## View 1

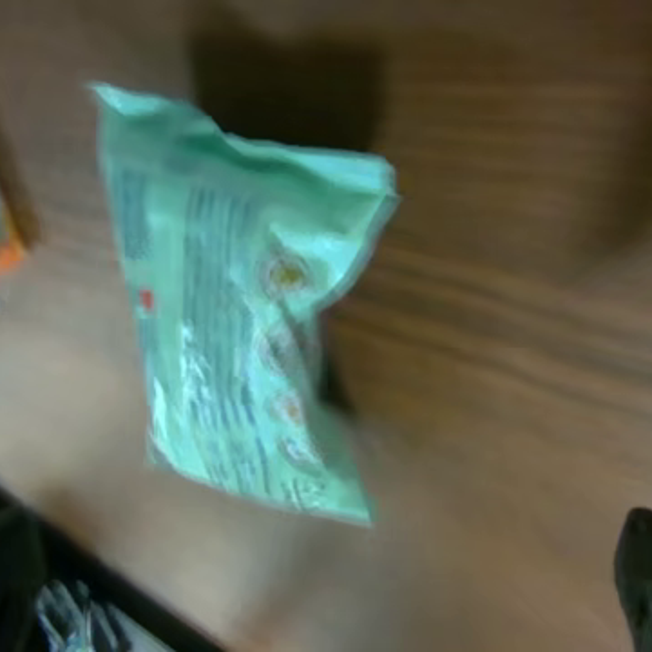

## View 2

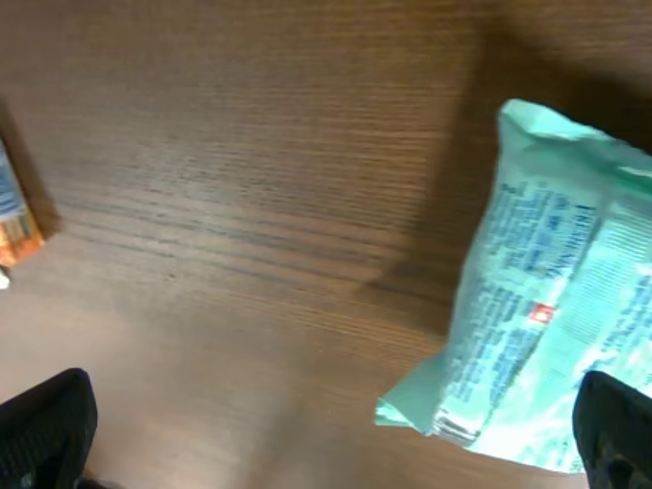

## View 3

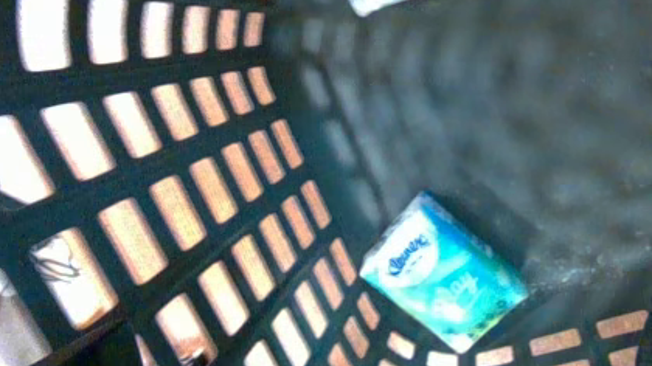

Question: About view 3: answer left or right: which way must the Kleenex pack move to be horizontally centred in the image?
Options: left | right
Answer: left

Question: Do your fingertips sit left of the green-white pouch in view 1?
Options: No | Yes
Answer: No

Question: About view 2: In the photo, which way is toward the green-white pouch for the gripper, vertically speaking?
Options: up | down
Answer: up

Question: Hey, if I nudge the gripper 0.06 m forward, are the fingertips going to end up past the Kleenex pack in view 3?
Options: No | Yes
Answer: No

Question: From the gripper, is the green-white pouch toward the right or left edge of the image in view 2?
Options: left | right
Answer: right

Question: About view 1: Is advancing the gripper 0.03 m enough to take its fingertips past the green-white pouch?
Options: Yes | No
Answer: No

